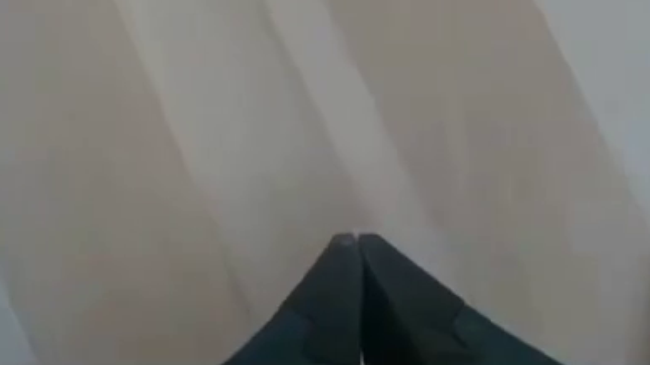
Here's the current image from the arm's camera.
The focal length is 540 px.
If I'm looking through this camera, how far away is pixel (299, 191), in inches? It's 5.2 in away.
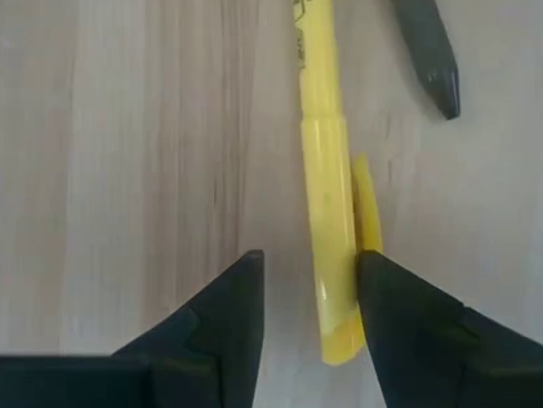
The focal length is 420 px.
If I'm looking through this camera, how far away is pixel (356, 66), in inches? It's 4.0 in away.
